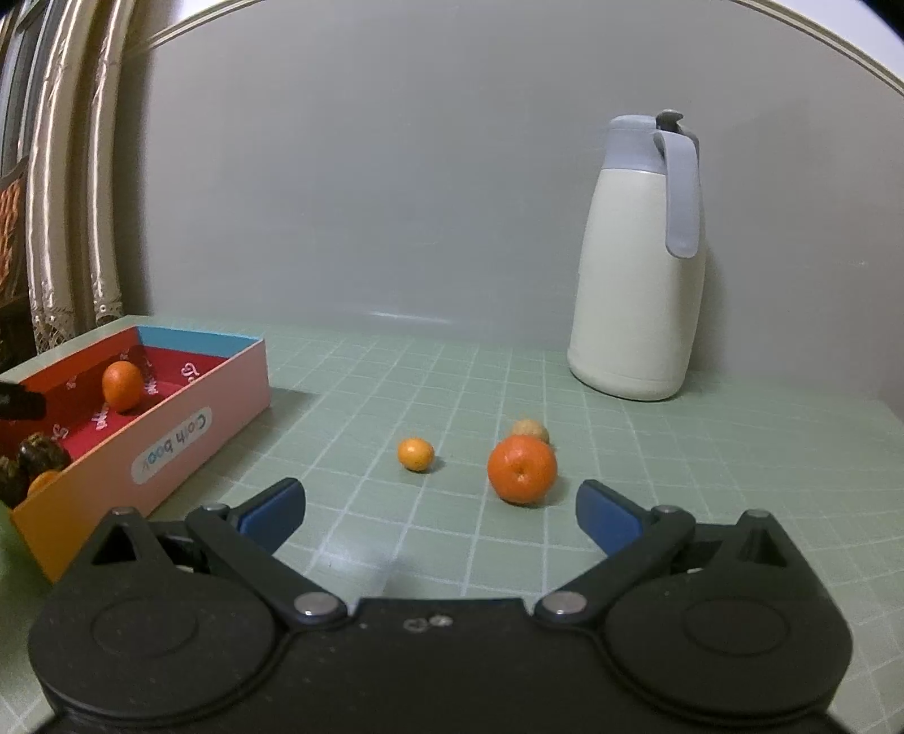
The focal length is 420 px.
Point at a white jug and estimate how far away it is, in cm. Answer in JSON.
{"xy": [644, 248], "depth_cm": 32.2}
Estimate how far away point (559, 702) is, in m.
0.037
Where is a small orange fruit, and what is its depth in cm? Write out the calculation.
Pixel: (416, 452)
Opposite edges: (398, 446), (431, 462)
Span in pixels = sqrt((431 - 398)^2 + (462 - 446)^2) = 37 px
True span: about 2.3 cm
Distance from the camera = focal length * true span / span in pixels = 420 * 2.3 / 37 = 26.1 cm
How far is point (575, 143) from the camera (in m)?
0.418
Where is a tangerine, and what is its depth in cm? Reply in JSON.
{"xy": [120, 383], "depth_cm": 28.8}
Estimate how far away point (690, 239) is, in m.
0.269
